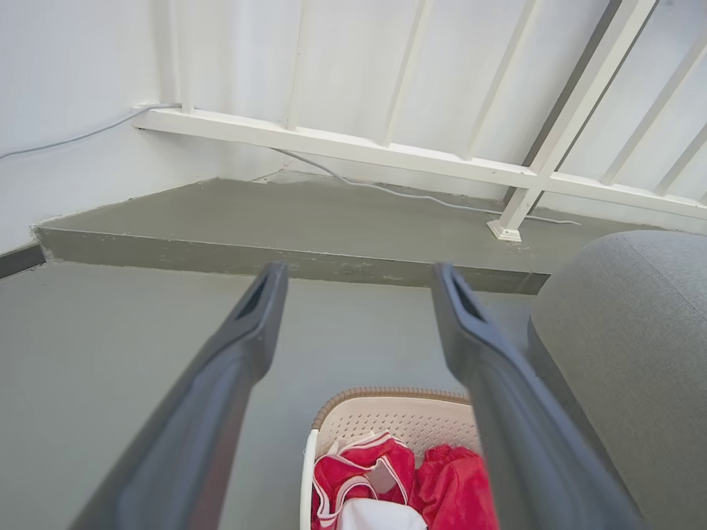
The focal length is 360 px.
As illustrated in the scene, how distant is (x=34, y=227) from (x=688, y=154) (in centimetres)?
145.1

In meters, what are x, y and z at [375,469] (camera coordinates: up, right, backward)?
(-0.265, 0.028, -0.473)

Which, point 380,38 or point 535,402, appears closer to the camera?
point 535,402

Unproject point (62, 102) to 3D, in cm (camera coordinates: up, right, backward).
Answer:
(24.8, -44.4, -51.5)

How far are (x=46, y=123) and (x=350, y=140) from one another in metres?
0.51

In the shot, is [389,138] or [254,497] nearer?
[254,497]

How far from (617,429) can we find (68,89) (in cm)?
93.5

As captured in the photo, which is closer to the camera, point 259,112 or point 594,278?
point 594,278

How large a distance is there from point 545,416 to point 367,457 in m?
0.47

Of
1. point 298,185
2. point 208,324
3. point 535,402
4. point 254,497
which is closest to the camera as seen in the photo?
point 535,402

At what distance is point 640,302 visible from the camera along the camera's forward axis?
1.616 feet

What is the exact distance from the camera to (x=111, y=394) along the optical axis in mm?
505

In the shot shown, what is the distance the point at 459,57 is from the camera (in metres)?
0.86

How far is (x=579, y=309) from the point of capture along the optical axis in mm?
577

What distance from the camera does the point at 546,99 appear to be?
952 millimetres

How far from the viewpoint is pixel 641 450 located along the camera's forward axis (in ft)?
1.51

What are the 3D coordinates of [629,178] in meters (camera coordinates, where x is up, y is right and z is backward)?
(0.231, 0.734, -0.947)

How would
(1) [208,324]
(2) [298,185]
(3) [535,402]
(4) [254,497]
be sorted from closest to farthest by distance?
(3) [535,402] < (4) [254,497] < (1) [208,324] < (2) [298,185]

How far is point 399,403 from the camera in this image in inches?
18.81

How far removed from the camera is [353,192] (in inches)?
37.42

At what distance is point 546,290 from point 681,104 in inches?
25.44

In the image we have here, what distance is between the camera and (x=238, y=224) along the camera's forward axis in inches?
28.99

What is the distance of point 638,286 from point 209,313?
675 mm
